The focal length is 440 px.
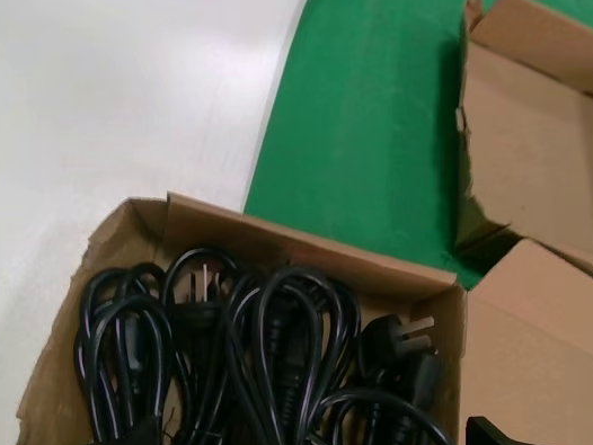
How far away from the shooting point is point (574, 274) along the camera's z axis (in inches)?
11.90

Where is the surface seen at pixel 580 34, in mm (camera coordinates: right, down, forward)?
(269, -178, 436)

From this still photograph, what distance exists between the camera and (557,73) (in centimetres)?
46.9

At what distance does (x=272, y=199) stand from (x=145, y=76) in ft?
0.435

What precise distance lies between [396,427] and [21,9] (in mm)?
376

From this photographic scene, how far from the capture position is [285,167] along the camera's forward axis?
32.9cm

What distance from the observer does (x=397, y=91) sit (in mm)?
399

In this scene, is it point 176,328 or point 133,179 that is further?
point 133,179

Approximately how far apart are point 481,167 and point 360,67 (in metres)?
0.138

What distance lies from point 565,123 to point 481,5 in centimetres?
14.4

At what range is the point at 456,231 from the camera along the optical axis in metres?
0.355

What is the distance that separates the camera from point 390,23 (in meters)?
0.434

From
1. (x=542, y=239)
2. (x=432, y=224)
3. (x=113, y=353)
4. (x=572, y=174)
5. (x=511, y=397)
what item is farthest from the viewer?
(x=572, y=174)

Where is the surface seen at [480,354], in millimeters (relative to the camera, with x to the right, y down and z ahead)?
(109, 78, 260)

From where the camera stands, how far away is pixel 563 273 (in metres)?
0.298

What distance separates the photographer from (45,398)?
19.5 centimetres

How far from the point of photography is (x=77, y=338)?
0.214m

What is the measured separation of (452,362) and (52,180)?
0.878 ft

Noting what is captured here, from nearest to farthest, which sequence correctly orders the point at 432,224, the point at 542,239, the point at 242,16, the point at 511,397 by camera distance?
the point at 511,397, the point at 542,239, the point at 432,224, the point at 242,16

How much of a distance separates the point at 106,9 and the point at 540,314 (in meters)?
0.385

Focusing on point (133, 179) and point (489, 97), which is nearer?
point (133, 179)

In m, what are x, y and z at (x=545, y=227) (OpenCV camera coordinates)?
(0.214, 0.004, 0.387)

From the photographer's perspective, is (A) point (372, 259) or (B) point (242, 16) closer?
(A) point (372, 259)
